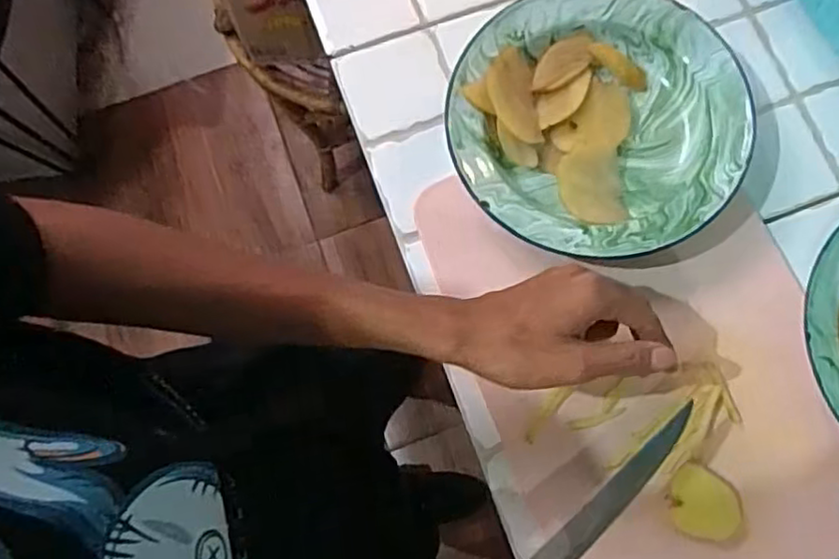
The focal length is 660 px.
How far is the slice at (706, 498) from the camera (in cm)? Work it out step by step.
Edges: (703, 464), (703, 541)
Actual size ≈ 5.1 cm
Size in the image = 541 − 464 = 77 px
Distance = focal length × actual size / size in the image = 660 × 5.1 / 77 = 43.7 cm
